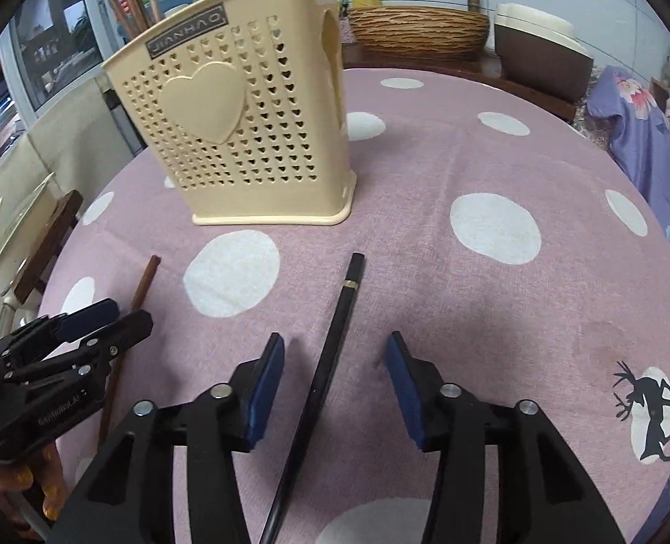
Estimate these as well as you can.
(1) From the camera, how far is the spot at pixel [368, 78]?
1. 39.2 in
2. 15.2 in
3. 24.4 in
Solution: 2.
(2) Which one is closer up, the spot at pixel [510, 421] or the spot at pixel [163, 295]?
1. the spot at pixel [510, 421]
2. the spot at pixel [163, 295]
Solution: 1.
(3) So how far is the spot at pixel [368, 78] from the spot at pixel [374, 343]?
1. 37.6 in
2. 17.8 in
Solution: 2.
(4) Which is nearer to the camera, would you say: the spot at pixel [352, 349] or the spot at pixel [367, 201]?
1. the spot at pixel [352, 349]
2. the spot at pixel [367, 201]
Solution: 1.
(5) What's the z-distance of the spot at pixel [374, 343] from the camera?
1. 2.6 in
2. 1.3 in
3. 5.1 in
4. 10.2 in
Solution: 3.
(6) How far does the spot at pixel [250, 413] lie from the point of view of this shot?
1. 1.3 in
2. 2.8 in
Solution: 2.
